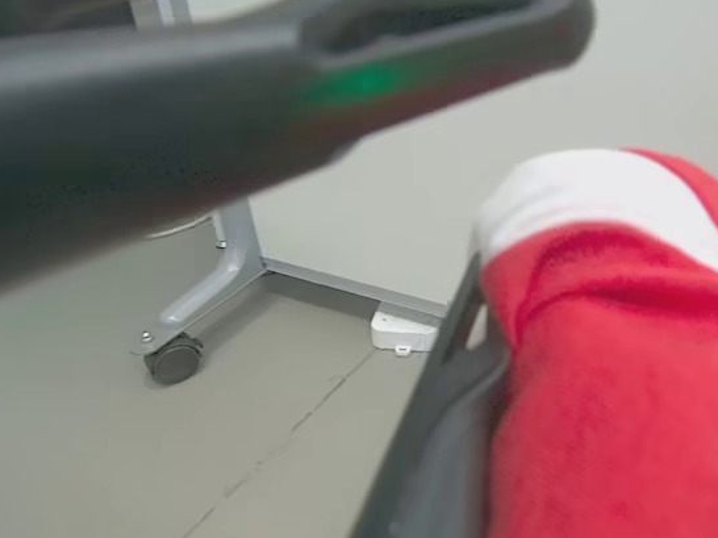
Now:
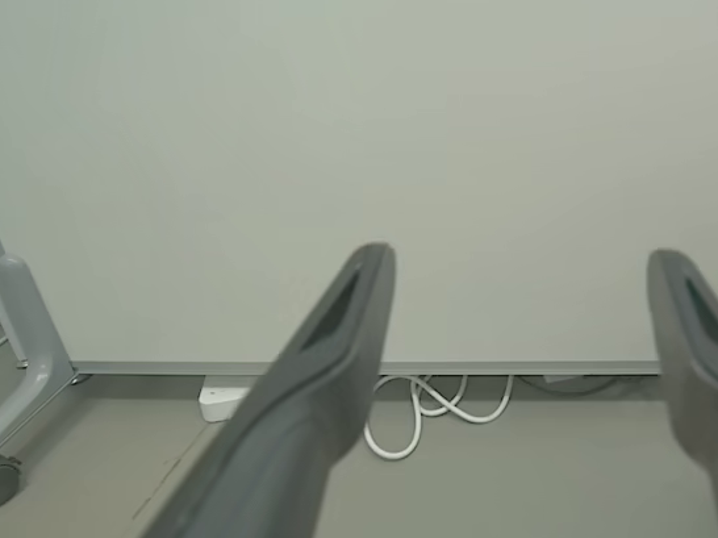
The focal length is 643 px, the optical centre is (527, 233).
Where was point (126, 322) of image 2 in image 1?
[317, 233]
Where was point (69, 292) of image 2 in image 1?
[270, 192]
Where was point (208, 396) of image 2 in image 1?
[380, 322]
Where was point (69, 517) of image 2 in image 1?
[234, 413]
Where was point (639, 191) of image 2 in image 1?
out of view
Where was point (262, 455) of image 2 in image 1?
on the gripper
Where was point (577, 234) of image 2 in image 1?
out of view
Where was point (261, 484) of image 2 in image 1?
on the gripper
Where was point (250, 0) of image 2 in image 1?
out of view
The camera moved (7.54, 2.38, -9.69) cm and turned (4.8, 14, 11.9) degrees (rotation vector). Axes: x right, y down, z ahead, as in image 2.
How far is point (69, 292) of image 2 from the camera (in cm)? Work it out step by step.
In image 1: (270, 192)
Lens distortion: too large to triangulate
Estimated depth ≈ 81.2 cm
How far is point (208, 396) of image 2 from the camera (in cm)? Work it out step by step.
In image 1: (380, 322)
Lens distortion: small
Without the rotation = (380, 322) rotated by (-4.8, -14, -11.9) degrees = (229, 437)
Disparity in y = 437 − 396 = 41 px
Pixels from centre = 437 − 233 = 204 px
Depth = (focal length × move down − pixels from centre × move ahead) / disparity = (643 × 2.38 − 204 × (-9.69)) / 41 = (1530.34 − (-1976.76)) / 41 = 3507.1 / 41 = 85.5 cm
